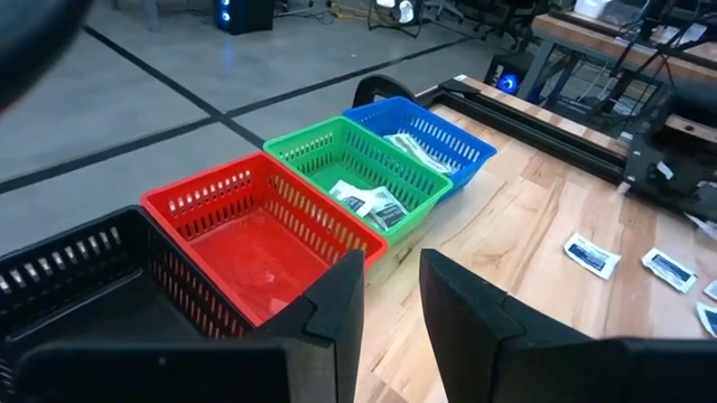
Query: 24cm forward along the gripper axis — would that still leave it short of the green bin at column 332, row 151?
a: Yes
b: No
Result: a: Yes
Query: How far is the fingertip position from the blue bin at column 389, row 116?
a: 95.2cm
b: 39.4cm
c: 61.3cm
d: 25.4cm
Result: b: 39.4cm
Query: Lateral offset direction of the green bin at column 332, row 151 relative to the TCP: left or right?
a: right
b: left
Result: b: left
